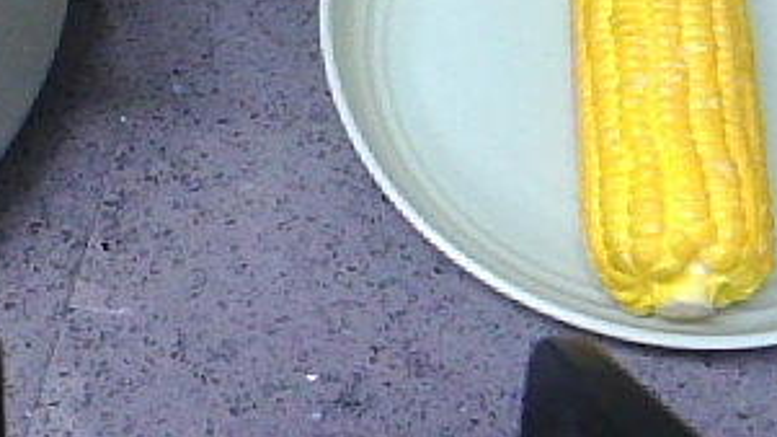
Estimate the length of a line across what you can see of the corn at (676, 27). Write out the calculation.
True size ≈ 4.6 cm
Edge pixels: (573, 33), (751, 24)
Size in pixels = sqrt((751 - 573)^2 + (33 - 24)^2) = 178 px
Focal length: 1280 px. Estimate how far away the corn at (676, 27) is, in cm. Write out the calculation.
Depth = focal length * true size / size in pixels = 1280 * 4.6 / 178 = 33.1 cm
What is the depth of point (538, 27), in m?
0.39
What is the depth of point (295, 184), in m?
0.38
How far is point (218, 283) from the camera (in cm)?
36.7
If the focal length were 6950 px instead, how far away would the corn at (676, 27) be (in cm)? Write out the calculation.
Depth = focal length * true size / size in pixels = 6950 * 4.6 / 178 = 179.6 cm
